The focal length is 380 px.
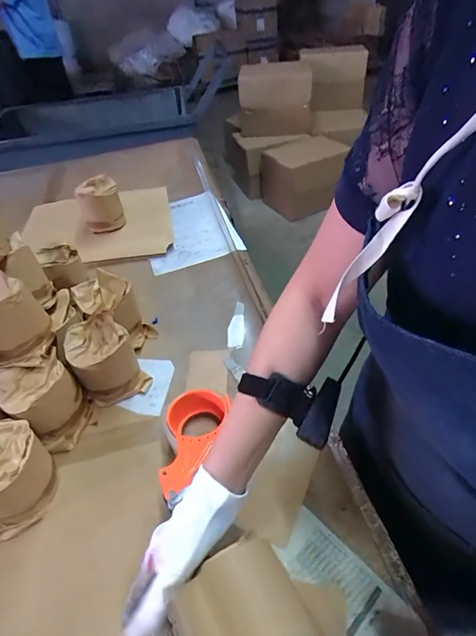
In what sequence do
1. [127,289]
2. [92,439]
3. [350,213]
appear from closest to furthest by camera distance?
[350,213], [92,439], [127,289]

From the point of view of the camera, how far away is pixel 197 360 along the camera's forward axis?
640 mm

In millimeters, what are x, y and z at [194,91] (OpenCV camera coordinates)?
(-264, -1374, 2325)

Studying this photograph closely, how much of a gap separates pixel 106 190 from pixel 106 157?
0.562 meters

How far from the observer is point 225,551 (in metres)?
0.351

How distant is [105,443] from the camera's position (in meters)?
0.550

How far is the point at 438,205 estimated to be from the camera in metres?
0.216

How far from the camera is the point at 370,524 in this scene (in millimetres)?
446

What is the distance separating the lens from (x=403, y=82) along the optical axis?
0.801 ft

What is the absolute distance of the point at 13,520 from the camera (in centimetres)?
47.6

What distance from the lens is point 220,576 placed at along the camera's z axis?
34.0 centimetres

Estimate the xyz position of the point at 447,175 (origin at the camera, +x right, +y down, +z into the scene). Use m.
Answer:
(0.115, -0.078, 0.210)

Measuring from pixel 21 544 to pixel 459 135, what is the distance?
0.585 metres

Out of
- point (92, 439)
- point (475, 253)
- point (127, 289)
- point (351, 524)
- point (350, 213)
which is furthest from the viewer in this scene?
point (127, 289)

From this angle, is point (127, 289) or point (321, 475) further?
point (127, 289)

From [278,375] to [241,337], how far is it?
0.286m

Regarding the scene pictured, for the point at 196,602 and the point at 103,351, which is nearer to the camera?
the point at 196,602

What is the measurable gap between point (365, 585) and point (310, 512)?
8.7 cm

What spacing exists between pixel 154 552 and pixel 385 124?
1.333ft

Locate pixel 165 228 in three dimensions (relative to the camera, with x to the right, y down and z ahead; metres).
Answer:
(-0.196, -0.240, 1.030)

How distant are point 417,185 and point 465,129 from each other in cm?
3.4

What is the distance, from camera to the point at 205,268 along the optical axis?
0.844 metres

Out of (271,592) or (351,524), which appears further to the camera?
(351,524)
